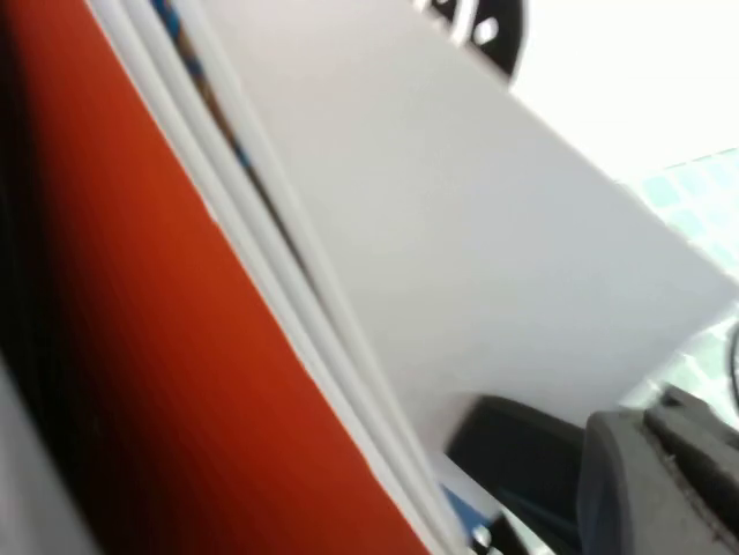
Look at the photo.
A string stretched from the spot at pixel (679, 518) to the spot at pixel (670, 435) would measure 2.4 cm.
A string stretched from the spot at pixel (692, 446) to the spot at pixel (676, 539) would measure 2.6 cm.
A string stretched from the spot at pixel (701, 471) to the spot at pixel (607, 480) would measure 1.2 cm.
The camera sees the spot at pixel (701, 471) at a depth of 9.5 cm.
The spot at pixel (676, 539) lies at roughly 7.7 cm from the camera.
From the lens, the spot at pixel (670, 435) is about 10.3 cm away.
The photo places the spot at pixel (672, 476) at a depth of 9.1 cm.
